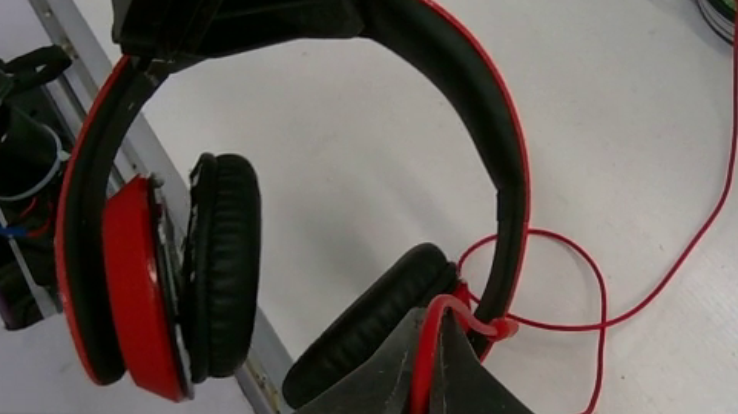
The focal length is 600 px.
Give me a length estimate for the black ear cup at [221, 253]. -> 0.081 metres end to end.
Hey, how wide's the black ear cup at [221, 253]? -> Something like 0.025 metres.
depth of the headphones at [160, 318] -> Roughly 0.190 metres from the viewpoint.
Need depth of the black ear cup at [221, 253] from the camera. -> About 0.205 metres from the camera.
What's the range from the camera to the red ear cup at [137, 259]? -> Approximately 0.190 metres.
